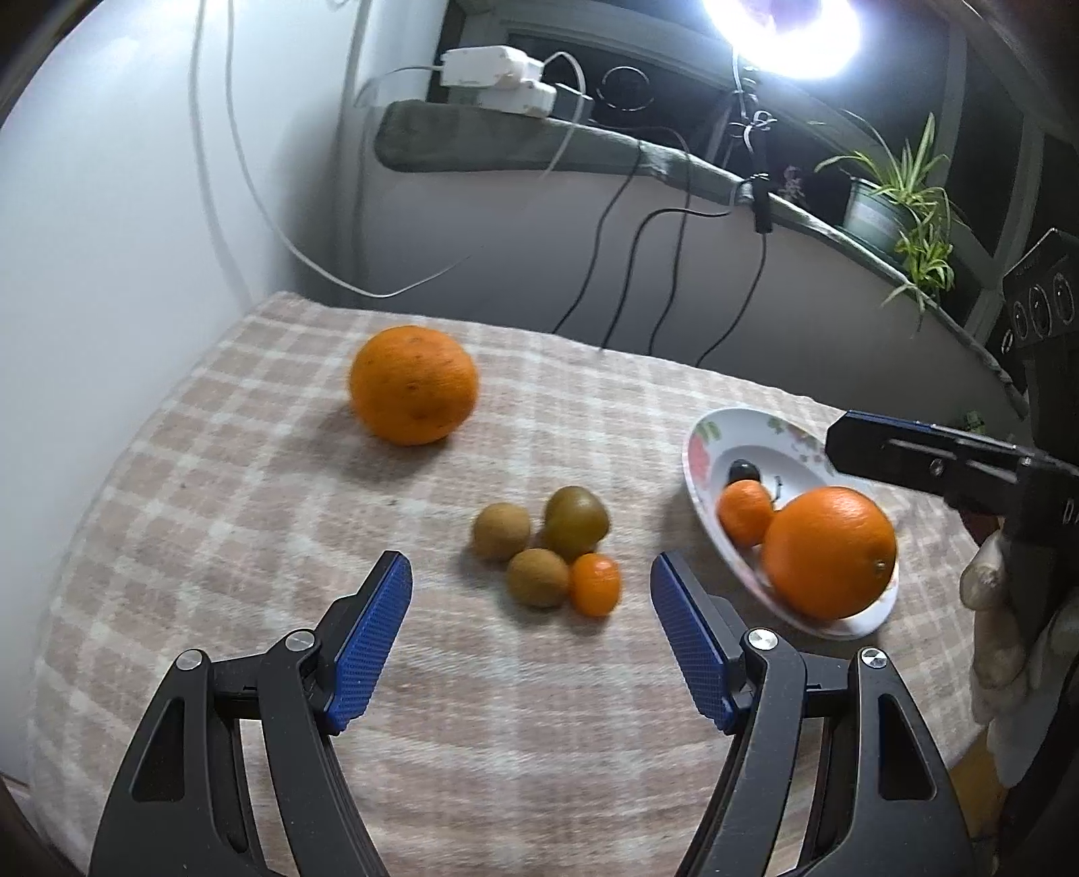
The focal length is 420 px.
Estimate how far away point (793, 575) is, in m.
0.150
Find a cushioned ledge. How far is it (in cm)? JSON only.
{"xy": [539, 145], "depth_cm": 35.2}
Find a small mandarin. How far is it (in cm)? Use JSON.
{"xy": [745, 512], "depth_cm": 19.6}
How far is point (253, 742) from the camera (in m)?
0.097
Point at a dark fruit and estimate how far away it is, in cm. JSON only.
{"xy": [742, 468], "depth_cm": 23.7}
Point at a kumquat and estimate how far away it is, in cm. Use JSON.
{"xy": [594, 583], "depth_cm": 16.8}
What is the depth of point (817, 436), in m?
0.340
